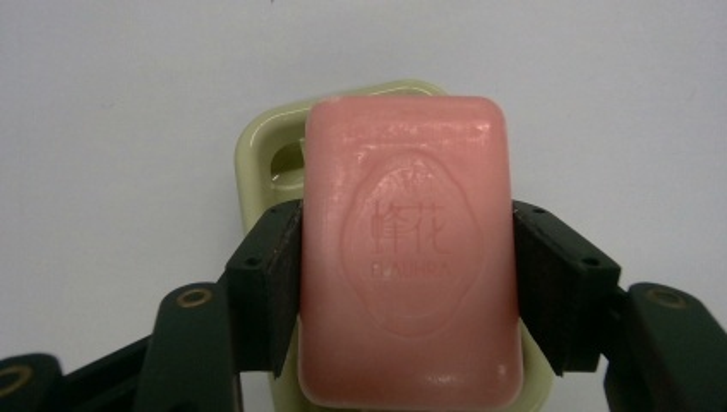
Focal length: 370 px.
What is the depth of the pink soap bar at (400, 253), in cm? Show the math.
Physical size ≈ 4.9 cm
Endpoints: (304, 253), (513, 253)
Size in pixels = 513 − 304 = 209 px
Distance = focal length × physical size ÷ size in pixels = 370 × 4.9 ÷ 209 = 8.7 cm
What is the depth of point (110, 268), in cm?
15.2
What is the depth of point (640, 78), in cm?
17.7
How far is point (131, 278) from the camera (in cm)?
15.1
